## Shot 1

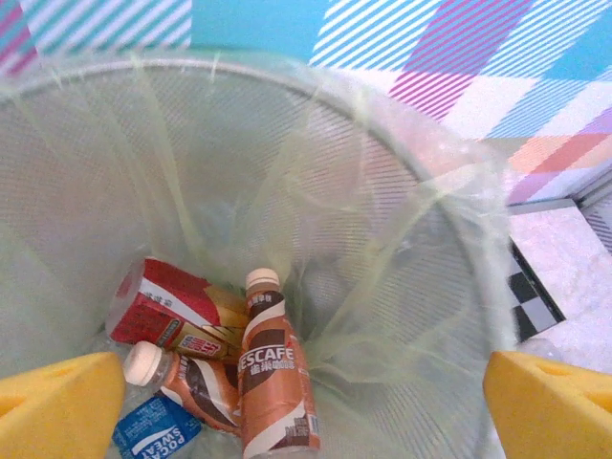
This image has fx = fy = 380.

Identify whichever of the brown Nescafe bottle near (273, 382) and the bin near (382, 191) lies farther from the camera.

Farther: the brown Nescafe bottle

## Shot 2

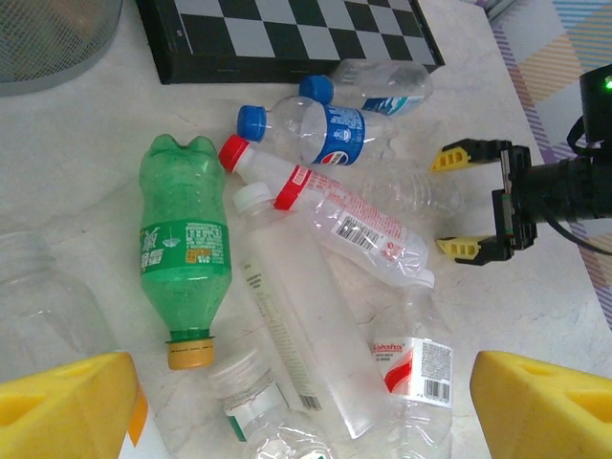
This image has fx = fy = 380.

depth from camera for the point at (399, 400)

I'd say 294mm.

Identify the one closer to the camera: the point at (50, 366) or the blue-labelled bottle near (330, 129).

Should be the point at (50, 366).

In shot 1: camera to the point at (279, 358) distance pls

Looks like 291mm.

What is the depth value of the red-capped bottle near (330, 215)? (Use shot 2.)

Approximately 316mm.

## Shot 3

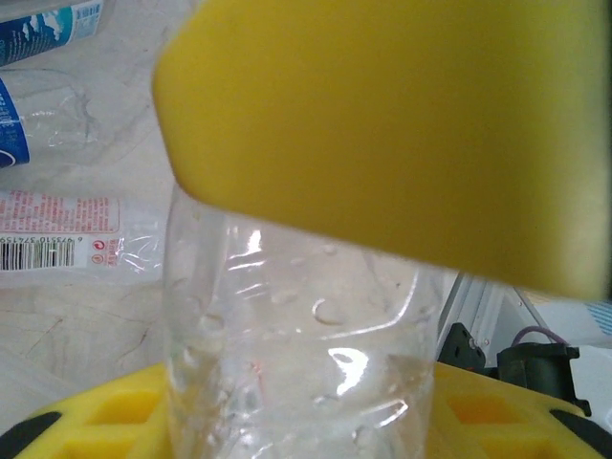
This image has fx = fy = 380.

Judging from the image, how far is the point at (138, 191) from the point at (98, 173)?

About 31mm apart.

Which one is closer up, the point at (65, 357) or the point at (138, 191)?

I'd say the point at (65, 357).

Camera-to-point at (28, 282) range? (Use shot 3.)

I'd say 209mm.

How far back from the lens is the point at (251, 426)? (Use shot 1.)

Looks like 262mm.

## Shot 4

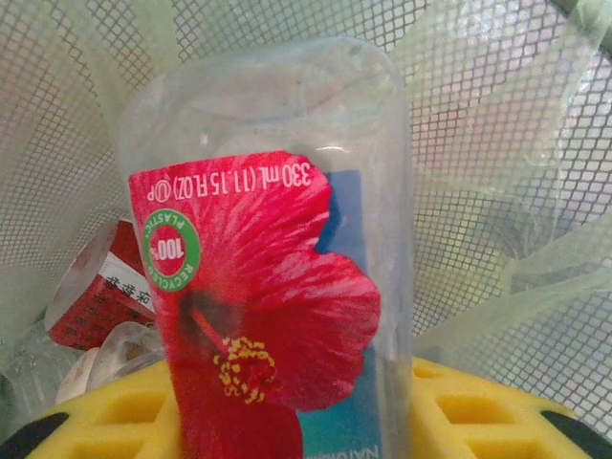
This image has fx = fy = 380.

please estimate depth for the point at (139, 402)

Somewhere near 70mm.

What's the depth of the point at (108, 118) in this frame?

Around 151mm.

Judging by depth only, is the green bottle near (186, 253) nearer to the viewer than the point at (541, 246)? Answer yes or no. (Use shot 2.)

Yes

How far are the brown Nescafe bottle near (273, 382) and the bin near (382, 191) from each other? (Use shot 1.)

That's roughly 161mm.

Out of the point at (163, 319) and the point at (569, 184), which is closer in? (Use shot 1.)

Should be the point at (163, 319).

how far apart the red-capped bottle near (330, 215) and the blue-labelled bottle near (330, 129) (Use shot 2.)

I get 81mm.

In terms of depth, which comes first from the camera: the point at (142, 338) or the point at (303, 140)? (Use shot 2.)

The point at (142, 338) is in front.

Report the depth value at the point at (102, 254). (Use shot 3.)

That's 215mm.

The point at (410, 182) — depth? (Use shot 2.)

It's 446mm away.

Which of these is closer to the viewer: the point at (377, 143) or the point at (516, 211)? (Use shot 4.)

The nearer one is the point at (377, 143).

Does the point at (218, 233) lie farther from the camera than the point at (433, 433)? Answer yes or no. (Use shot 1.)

Yes

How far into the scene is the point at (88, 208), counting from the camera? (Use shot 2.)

Looks like 273mm.

